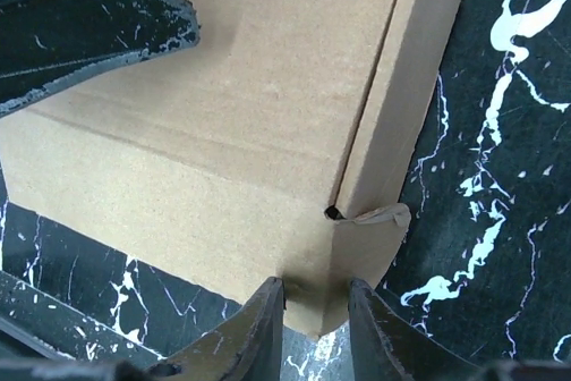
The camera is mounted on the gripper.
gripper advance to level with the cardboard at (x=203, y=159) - 0.034 meters
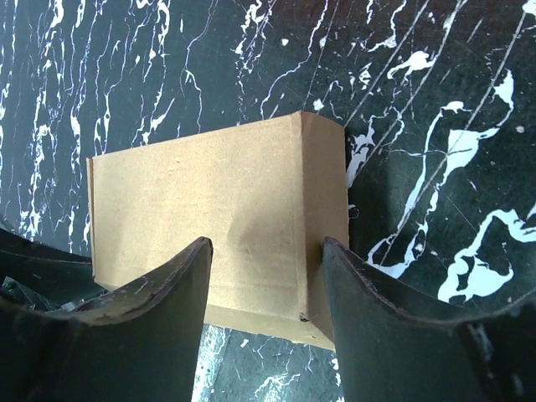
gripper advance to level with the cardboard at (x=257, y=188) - 0.023 meters
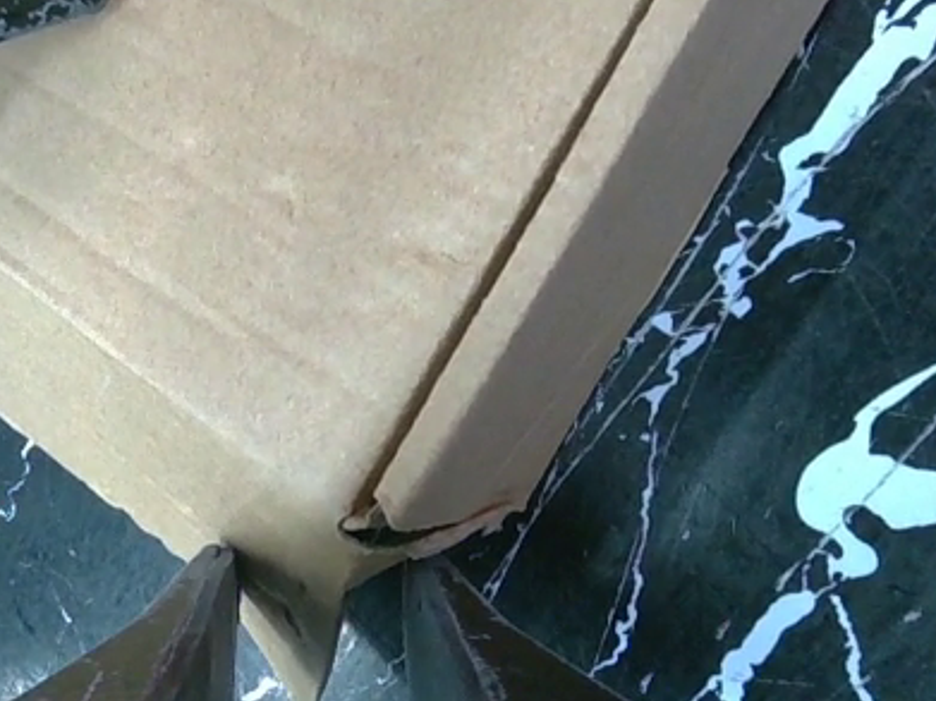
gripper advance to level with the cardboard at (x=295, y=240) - 0.015 meters
